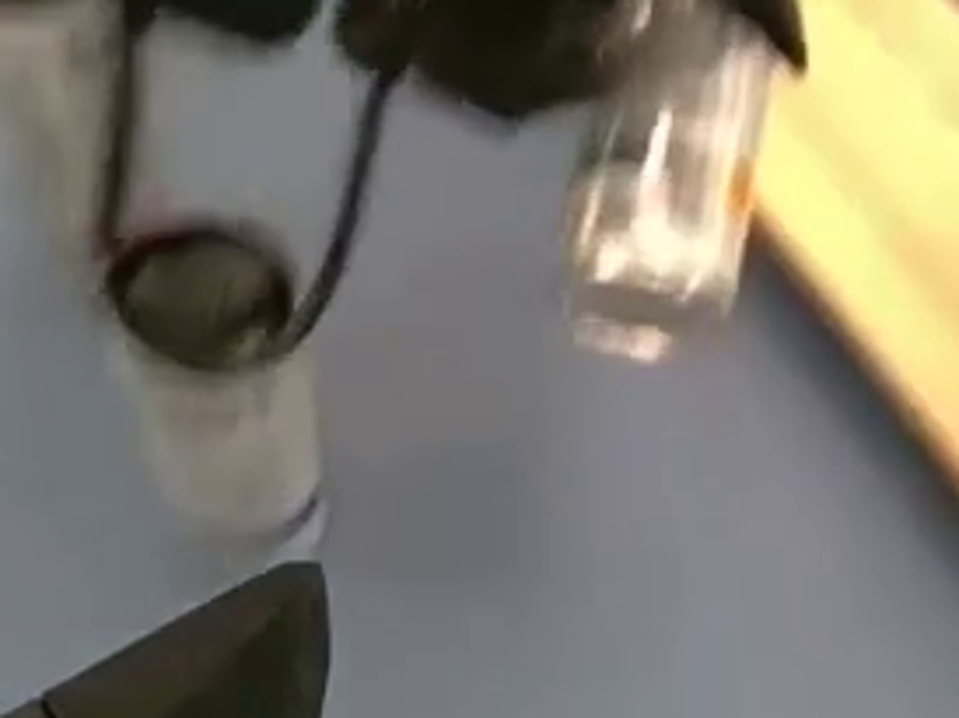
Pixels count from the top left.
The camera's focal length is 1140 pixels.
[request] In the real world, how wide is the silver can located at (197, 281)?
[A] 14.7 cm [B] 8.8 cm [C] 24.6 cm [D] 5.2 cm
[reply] D
